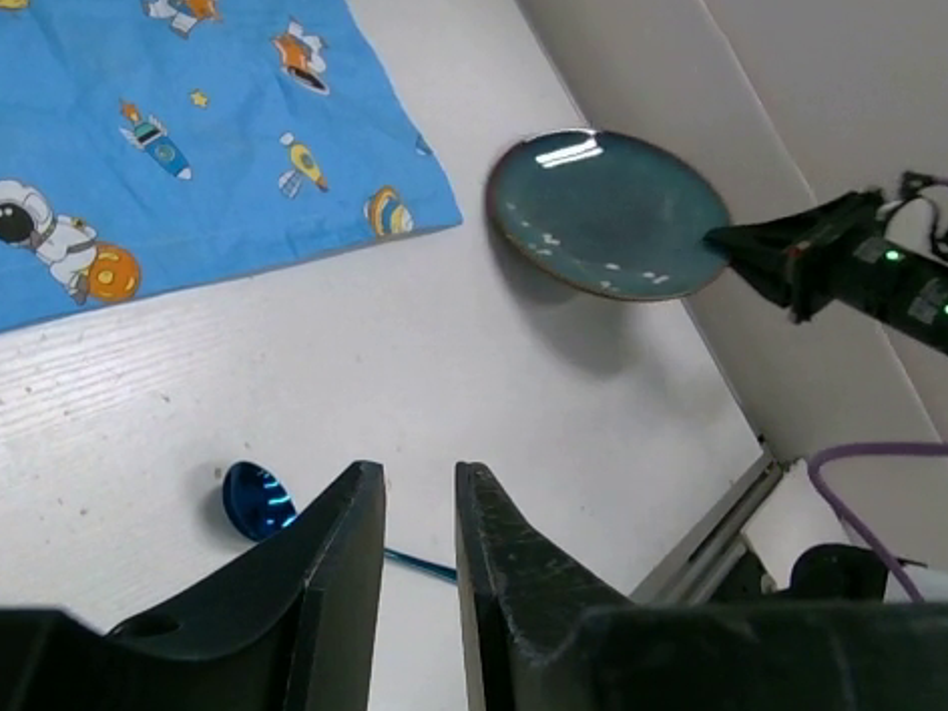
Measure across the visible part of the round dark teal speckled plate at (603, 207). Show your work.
Real size ≈ 19.3 cm
Edges: (491, 174), (708, 247)
Size in pixels = √((708 − 491)² + (247 − 174)²) = 229 px
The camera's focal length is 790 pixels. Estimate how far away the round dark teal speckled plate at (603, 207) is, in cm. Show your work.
Depth = focal length × real size ÷ size in pixels = 790 × 19.3 ÷ 229 = 66.6 cm
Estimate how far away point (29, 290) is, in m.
0.38
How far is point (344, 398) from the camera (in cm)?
48.0
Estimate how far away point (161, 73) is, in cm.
48.0
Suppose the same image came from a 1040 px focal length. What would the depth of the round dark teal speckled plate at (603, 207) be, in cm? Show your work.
Depth = focal length × real size ÷ size in pixels = 1040 × 19.3 ÷ 229 = 87.7 cm
